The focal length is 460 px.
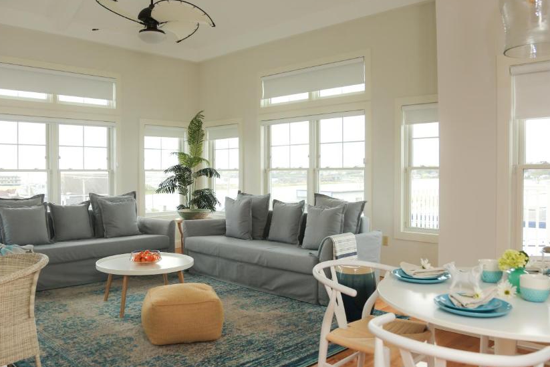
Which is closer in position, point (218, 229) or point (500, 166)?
point (500, 166)

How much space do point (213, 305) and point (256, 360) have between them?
20.6 inches

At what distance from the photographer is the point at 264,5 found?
619 centimetres

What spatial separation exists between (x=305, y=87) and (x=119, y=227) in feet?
10.1

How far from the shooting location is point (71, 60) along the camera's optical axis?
6435 millimetres

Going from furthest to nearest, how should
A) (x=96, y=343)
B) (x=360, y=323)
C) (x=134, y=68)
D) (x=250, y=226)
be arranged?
1. (x=134, y=68)
2. (x=250, y=226)
3. (x=96, y=343)
4. (x=360, y=323)

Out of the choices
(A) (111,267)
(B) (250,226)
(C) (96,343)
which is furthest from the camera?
(B) (250,226)

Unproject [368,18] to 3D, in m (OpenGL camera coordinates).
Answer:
(1.15, 2.04, -5.61)

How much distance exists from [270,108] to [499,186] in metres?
3.98

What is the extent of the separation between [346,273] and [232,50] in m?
4.94

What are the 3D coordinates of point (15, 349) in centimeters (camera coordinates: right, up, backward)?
(-142, -91, -250)

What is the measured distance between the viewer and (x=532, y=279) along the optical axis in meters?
1.86

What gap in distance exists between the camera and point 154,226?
5.84m

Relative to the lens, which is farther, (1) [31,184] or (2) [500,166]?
(1) [31,184]

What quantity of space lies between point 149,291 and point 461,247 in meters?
2.47

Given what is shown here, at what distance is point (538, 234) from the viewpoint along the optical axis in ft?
11.1

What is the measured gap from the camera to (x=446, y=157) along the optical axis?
3583 mm

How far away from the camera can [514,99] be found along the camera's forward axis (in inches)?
131

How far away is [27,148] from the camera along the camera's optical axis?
6.20m

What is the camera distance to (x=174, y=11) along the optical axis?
3845mm

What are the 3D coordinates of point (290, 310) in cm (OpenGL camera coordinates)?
(14, -114, -411)

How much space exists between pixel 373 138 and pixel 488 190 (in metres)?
2.30

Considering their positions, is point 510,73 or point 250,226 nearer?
point 510,73
